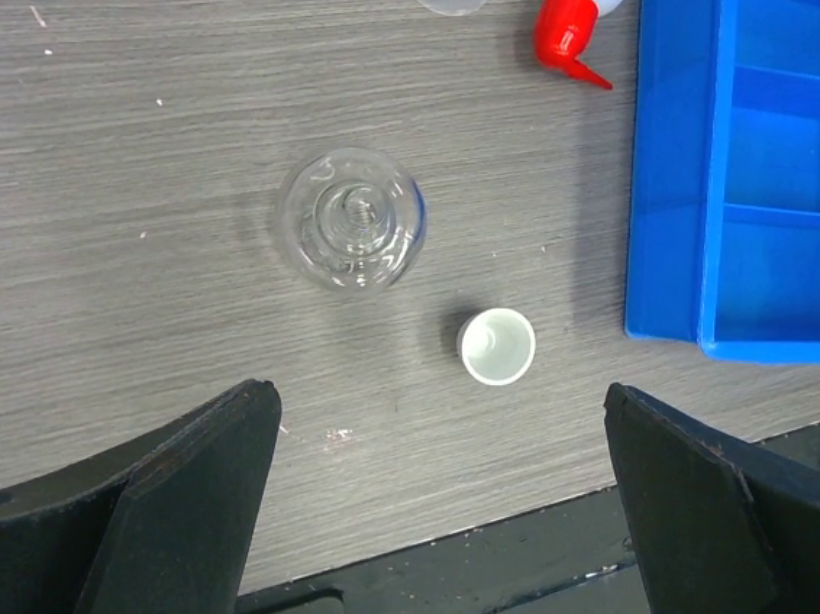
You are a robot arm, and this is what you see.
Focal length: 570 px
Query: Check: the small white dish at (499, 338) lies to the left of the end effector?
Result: no
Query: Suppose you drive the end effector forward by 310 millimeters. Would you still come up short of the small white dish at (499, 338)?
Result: no
